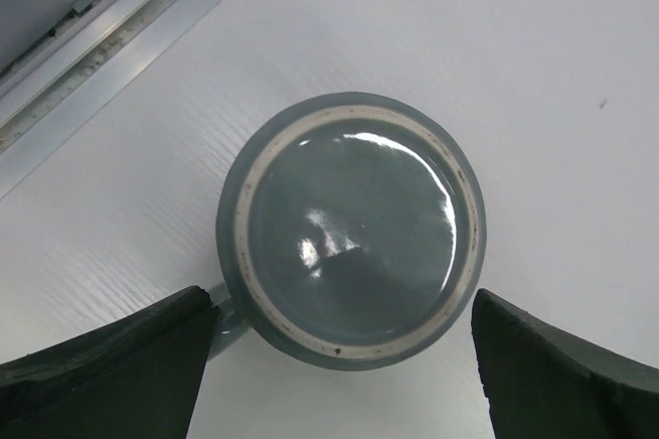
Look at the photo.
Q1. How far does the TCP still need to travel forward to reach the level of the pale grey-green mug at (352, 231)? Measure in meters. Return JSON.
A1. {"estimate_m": 0.022}

